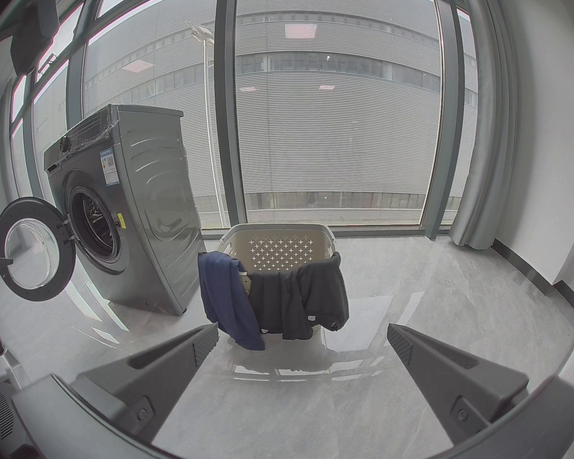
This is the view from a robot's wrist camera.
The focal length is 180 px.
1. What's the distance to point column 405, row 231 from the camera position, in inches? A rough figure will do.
Around 51 in
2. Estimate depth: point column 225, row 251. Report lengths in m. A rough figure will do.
Around 0.62 m
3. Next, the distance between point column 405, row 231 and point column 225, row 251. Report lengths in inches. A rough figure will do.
Around 53 in
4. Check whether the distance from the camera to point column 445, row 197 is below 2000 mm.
Yes
